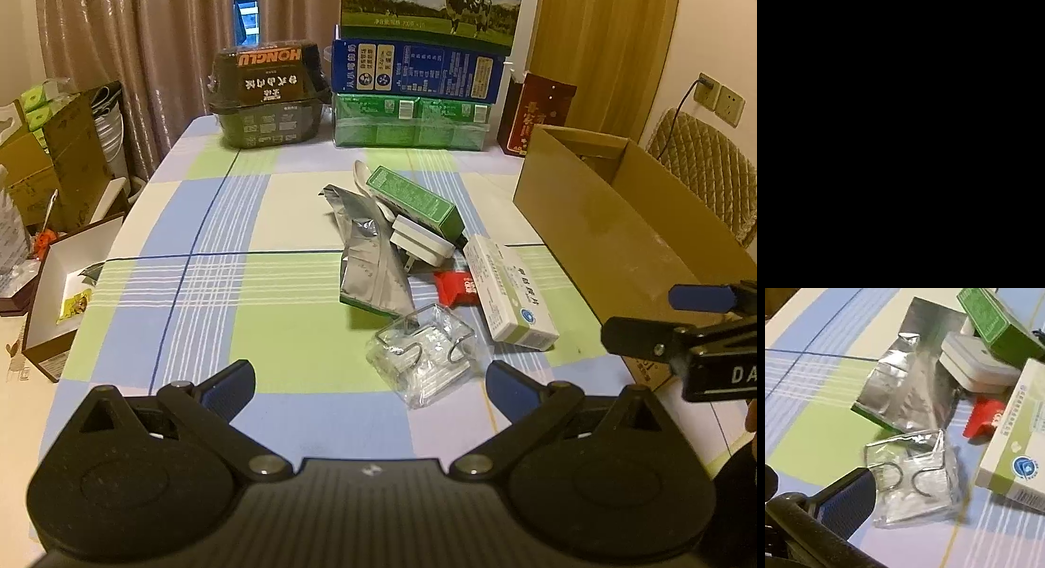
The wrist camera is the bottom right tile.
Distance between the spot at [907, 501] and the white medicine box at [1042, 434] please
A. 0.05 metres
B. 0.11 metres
B. 0.11 metres
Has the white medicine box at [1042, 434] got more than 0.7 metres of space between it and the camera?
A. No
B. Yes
A. No
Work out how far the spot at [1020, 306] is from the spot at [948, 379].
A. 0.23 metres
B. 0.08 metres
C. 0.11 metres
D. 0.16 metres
D. 0.16 metres
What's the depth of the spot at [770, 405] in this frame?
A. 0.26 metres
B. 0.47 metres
B. 0.47 metres
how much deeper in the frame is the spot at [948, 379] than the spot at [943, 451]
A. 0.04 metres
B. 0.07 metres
B. 0.07 metres
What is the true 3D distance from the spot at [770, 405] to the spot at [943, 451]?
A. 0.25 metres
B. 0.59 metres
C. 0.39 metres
A. 0.25 metres
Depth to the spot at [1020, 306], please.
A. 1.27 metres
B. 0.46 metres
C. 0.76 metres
B. 0.46 metres
